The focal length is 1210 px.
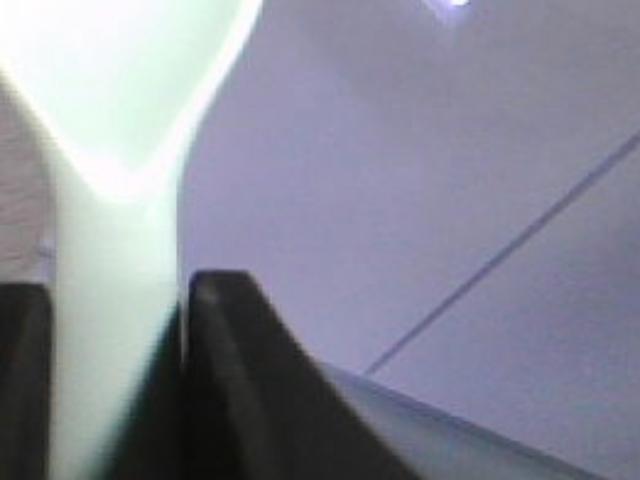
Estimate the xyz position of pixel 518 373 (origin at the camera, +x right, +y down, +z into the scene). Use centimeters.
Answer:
(18.0, 12.1, 122.7)

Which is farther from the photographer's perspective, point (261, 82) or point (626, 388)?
point (626, 388)

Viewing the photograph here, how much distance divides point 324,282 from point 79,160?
1.05 meters

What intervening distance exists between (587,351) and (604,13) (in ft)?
1.34

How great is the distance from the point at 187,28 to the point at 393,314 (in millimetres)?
1061

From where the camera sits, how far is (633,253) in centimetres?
104.5

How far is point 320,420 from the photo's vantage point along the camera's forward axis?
9.4 centimetres

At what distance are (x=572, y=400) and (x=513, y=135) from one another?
0.37 metres

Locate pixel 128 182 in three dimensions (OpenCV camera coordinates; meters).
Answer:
(-0.021, -0.006, 0.134)

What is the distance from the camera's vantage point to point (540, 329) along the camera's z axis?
3.809 feet

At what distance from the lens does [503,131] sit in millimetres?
960

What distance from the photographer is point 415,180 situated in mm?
1028

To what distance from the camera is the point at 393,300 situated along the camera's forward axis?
1.18 m

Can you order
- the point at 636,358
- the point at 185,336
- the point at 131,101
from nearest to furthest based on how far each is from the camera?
the point at 185,336, the point at 131,101, the point at 636,358

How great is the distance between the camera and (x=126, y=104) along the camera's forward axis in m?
0.14

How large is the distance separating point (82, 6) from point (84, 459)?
5.4cm

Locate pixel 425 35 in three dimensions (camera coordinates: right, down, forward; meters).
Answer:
(0.076, -0.147, 0.892)

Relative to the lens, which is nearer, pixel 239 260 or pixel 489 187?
pixel 489 187

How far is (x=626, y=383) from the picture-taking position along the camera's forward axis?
119.8cm

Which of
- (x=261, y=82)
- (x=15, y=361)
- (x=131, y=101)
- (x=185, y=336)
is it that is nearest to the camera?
(x=15, y=361)

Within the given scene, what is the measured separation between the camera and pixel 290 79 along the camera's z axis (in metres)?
0.96

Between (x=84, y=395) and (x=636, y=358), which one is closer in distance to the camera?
(x=84, y=395)
